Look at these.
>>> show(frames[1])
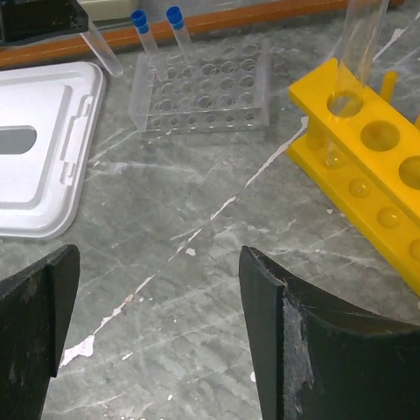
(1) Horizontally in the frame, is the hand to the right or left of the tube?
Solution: right
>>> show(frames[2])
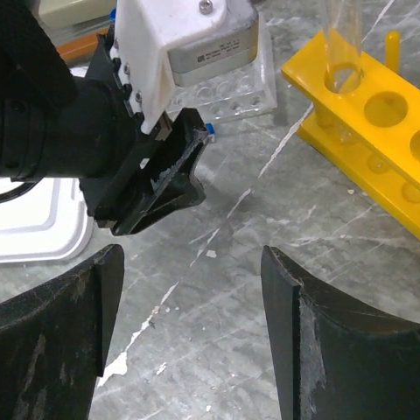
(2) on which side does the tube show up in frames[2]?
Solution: right
